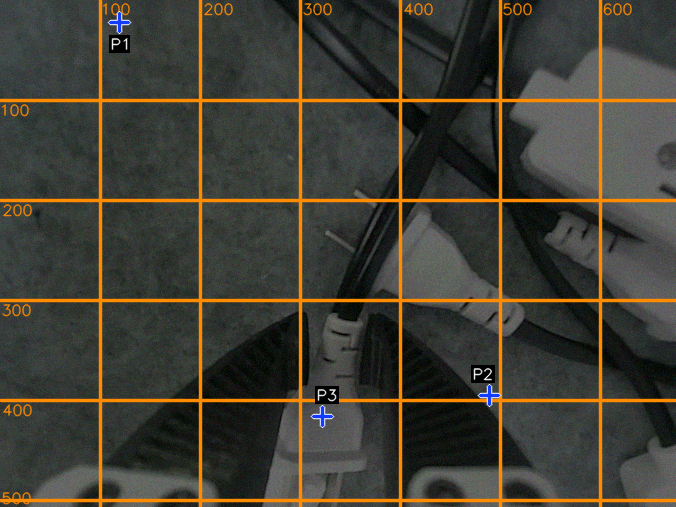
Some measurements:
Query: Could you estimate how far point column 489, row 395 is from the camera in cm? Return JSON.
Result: {"result_cm": 13.9}
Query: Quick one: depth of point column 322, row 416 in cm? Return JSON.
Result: {"result_cm": 12.2}
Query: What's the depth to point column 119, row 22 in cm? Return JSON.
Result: {"result_cm": 11.8}
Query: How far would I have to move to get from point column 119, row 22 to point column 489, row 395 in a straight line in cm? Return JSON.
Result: {"result_cm": 14.0}
